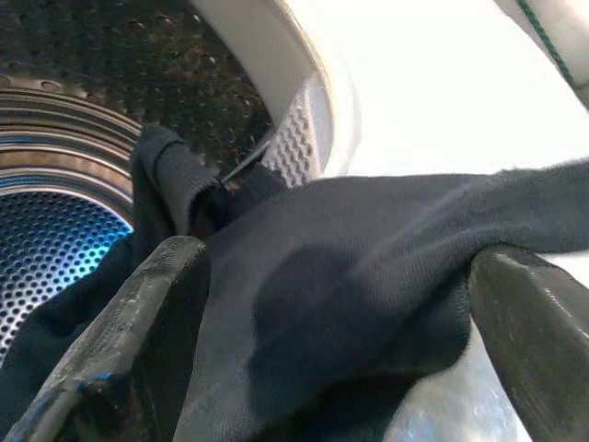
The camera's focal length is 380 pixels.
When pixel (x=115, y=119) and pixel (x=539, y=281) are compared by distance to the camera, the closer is pixel (x=539, y=281).
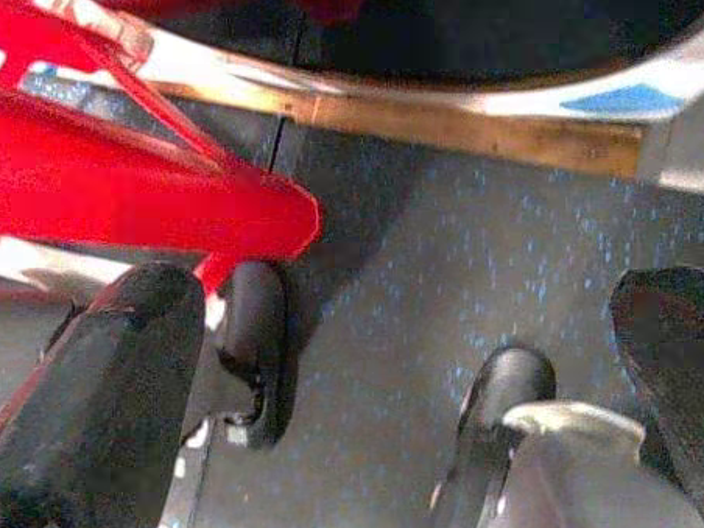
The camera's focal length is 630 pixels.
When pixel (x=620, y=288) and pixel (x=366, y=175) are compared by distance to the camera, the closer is pixel (x=620, y=288).
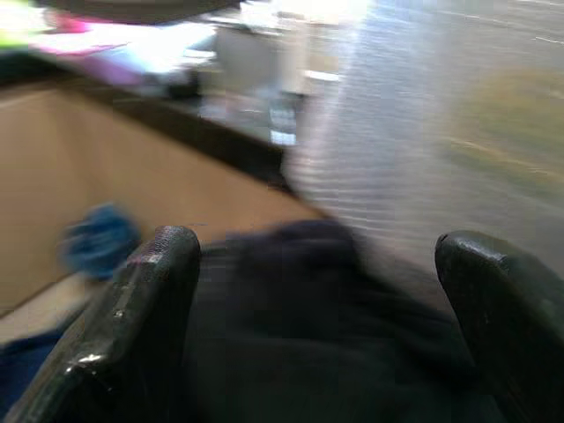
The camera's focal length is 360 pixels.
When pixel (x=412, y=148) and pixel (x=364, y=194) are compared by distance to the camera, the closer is pixel (x=412, y=148).
